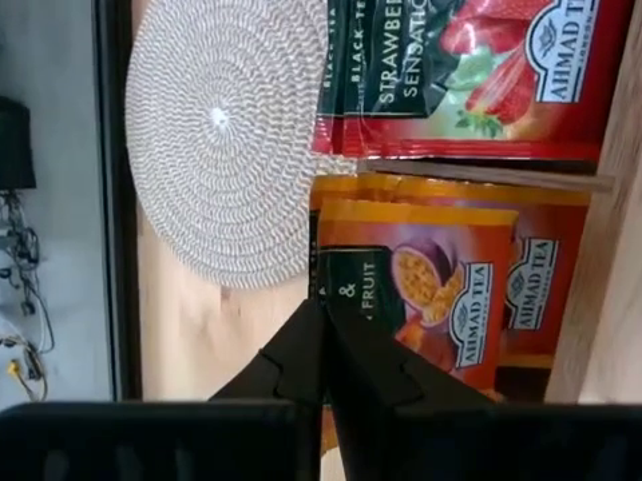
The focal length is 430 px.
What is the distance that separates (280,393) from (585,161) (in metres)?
0.116

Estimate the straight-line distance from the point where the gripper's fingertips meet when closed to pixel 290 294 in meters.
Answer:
0.135

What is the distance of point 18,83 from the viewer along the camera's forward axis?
214.7 centimetres

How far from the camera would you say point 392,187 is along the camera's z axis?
0.425ft

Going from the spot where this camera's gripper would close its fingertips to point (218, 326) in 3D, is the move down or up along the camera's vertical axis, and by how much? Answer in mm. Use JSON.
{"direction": "down", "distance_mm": 38}

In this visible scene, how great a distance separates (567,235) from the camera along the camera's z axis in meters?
0.131

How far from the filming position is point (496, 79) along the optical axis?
12.3 centimetres

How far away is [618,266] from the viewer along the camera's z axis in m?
0.158

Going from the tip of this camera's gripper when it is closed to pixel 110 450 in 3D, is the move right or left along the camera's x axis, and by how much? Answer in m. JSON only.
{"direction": "left", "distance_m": 0.018}

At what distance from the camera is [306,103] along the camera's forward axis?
21.1 cm

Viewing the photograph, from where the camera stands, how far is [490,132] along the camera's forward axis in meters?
0.127

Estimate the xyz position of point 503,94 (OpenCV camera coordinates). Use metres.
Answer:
(0.050, -0.040, 0.124)

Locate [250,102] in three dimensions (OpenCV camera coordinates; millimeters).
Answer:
(-38, -74, 231)

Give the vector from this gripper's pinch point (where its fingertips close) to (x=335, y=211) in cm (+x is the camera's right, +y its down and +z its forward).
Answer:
(0.2, -2.8, 0.9)

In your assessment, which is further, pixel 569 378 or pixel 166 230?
pixel 166 230

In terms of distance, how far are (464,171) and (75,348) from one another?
8.513ft

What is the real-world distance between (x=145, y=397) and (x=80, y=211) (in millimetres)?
1939

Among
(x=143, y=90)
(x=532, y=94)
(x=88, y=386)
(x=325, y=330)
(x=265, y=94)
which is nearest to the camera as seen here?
(x=325, y=330)

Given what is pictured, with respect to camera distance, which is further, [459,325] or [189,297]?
[189,297]

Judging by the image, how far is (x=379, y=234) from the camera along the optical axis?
0.120m

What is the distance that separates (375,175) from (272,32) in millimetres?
126

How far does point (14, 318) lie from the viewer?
8.604 ft

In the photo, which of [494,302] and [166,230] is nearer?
[494,302]

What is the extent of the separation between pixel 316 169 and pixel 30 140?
2.527m

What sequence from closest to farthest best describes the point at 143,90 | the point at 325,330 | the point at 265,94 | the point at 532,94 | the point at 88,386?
the point at 325,330 < the point at 532,94 < the point at 265,94 < the point at 143,90 < the point at 88,386

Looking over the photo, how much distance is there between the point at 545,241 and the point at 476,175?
0.091ft

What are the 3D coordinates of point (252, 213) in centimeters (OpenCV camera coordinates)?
(-3.9, -1.5, 24.2)
